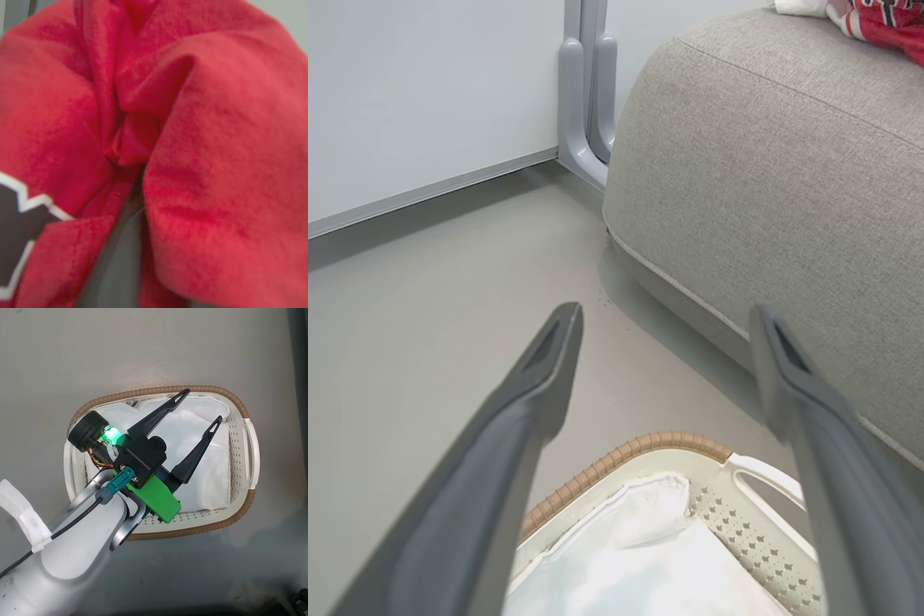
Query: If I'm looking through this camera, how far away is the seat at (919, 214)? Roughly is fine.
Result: roughly 0.28 metres
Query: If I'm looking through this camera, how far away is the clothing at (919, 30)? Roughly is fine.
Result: roughly 0.31 metres
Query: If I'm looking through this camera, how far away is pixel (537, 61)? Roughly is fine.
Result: roughly 0.61 metres
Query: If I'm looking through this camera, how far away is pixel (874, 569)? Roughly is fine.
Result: roughly 0.06 metres
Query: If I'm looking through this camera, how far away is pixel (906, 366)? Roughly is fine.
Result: roughly 0.31 metres
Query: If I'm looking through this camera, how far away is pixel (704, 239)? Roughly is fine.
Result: roughly 0.40 metres
